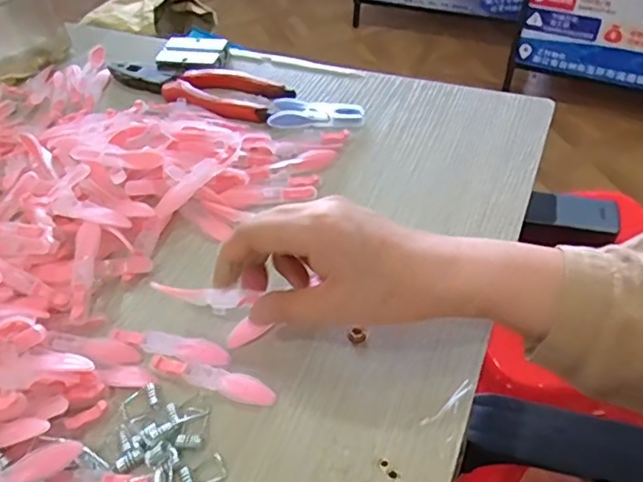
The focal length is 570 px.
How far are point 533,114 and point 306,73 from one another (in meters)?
0.21

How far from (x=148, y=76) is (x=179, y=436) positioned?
35.5cm

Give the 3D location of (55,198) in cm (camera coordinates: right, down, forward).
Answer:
(-18.6, -3.0, 39.9)

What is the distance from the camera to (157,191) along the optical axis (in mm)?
431

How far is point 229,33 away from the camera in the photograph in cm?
184.0

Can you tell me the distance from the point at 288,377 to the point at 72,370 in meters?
0.12

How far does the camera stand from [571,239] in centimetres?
67.8

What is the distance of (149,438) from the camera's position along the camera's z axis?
0.31 meters

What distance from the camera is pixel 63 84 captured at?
0.55m

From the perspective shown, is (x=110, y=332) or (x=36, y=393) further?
(x=110, y=332)

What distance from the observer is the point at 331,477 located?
292 mm

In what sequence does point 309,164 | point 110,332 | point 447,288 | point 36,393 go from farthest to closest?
point 309,164 > point 110,332 > point 36,393 > point 447,288

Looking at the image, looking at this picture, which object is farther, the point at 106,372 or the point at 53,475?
the point at 106,372

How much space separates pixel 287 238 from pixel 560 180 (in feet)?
4.32

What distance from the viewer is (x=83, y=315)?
362 millimetres

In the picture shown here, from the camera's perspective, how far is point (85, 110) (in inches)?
20.49

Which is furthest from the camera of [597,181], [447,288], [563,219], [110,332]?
[597,181]

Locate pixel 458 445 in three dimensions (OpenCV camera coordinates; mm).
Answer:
(72, 107, 299)

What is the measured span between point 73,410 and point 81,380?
0.054 ft

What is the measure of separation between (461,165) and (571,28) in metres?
1.29

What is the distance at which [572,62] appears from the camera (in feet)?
4.99

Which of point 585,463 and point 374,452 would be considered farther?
point 585,463

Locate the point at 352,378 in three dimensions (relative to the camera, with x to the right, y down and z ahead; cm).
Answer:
(1.8, 7.9, 32.8)
